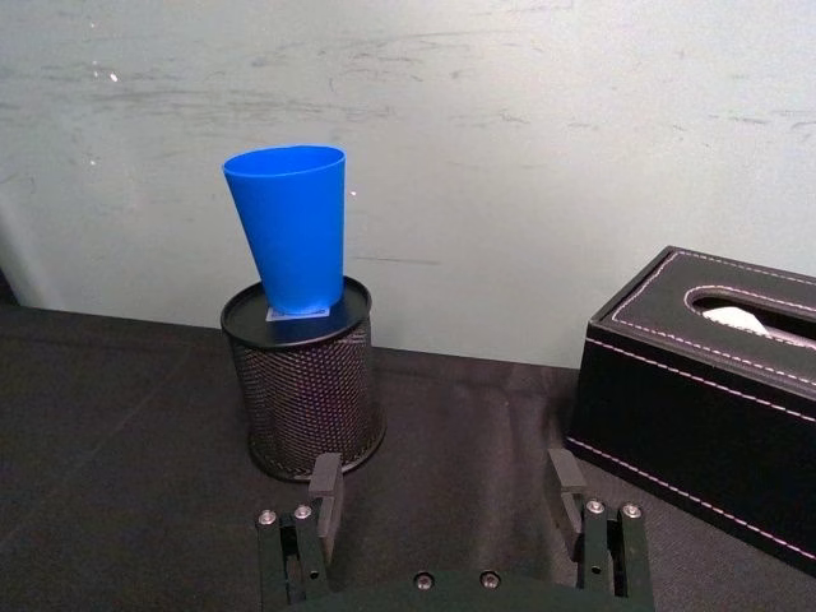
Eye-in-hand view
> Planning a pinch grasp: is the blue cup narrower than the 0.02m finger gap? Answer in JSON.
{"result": false}
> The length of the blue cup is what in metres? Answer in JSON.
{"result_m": 0.093}
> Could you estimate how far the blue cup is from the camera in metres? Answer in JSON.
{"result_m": 0.235}
